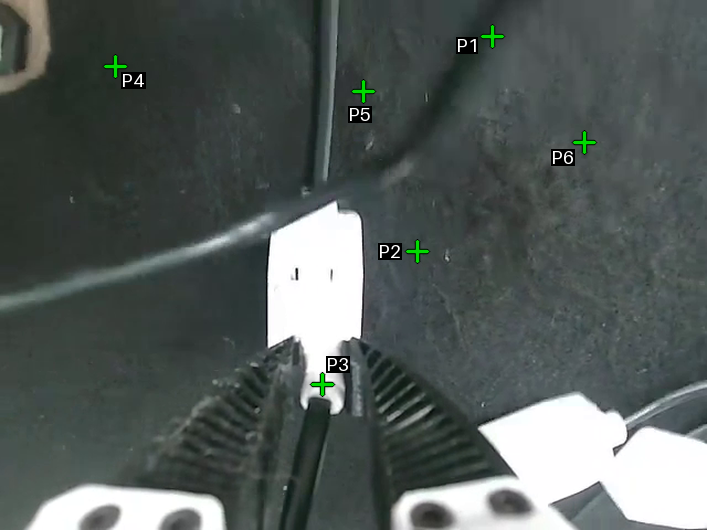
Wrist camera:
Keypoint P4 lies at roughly 0.14 m from the camera.
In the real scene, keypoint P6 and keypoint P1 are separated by 0.05 m, point to point.
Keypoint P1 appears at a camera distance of 0.14 m.
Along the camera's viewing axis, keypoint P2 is 0.17 m out.
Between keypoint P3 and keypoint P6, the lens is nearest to keypoint P3.
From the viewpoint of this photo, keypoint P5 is 0.15 m away.
